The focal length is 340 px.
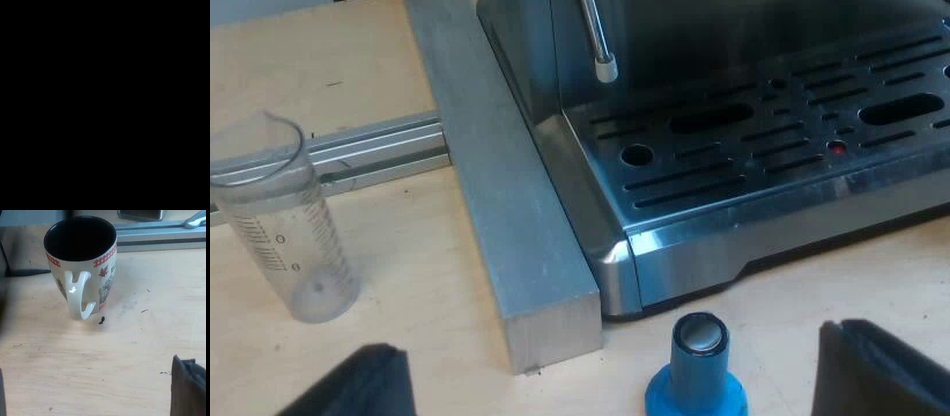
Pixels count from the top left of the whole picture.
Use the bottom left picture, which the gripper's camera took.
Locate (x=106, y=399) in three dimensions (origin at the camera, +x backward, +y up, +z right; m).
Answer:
(-0.367, -0.092, 0.004)

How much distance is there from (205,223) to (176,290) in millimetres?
117

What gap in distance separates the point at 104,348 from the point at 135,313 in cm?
6.9

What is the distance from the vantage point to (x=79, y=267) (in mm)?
371

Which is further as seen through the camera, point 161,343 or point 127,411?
point 161,343

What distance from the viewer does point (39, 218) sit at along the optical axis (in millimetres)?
464

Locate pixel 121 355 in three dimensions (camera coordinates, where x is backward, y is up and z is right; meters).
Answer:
(-0.405, -0.050, 0.022)

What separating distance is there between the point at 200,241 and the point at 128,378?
25.5 centimetres

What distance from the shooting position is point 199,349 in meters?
0.406

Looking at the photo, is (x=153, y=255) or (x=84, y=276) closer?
(x=84, y=276)

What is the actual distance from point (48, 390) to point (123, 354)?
9.7cm

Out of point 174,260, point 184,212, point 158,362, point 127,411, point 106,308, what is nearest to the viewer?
point 127,411

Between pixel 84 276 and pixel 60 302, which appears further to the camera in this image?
pixel 60 302

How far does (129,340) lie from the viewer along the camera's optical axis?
420 mm

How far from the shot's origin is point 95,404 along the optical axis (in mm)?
362

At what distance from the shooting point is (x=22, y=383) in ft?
1.259

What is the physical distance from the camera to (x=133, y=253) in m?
0.533

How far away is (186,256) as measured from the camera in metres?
0.521

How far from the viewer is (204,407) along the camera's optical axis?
93 millimetres

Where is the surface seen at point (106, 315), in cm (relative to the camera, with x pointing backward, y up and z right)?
(-45.0, -0.3, 0.4)

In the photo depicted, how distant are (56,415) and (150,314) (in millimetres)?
177

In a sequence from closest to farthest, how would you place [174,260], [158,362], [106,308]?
[158,362], [106,308], [174,260]

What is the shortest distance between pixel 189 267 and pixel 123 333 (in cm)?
15.3
